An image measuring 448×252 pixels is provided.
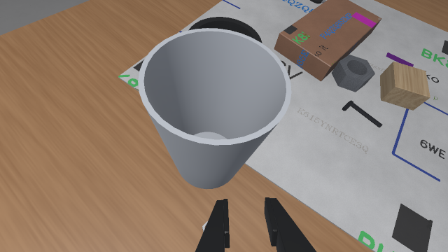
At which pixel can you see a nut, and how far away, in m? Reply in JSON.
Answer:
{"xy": [350, 78], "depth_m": 0.286}

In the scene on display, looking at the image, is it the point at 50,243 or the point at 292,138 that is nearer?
the point at 50,243

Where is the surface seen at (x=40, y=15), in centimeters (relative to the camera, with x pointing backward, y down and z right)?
(-139.0, -63.8, -105.3)

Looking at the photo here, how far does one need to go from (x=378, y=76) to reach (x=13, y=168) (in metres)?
0.415

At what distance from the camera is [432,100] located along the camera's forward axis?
30.6cm

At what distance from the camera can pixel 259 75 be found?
0.167 metres

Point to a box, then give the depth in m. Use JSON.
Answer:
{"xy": [326, 36], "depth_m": 0.309}

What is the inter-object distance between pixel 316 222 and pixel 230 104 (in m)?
0.129

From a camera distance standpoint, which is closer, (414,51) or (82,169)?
(82,169)

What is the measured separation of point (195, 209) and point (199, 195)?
1.2 centimetres

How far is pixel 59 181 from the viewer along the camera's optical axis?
0.209 metres

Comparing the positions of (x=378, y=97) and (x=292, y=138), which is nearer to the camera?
(x=292, y=138)

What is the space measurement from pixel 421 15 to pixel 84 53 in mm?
528

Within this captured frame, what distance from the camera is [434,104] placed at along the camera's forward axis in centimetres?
30.2

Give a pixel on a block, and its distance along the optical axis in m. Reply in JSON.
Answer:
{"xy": [404, 86], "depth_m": 0.275}

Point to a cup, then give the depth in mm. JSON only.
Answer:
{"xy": [213, 100], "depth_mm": 208}

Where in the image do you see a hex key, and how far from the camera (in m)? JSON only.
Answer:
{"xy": [362, 113], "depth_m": 0.279}

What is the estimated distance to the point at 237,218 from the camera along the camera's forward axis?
0.685ft

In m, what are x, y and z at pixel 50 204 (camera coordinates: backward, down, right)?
(-0.199, 0.065, -0.143)

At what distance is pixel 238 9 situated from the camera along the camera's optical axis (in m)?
0.363

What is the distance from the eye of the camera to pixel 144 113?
0.833 feet

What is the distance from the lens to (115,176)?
217 millimetres
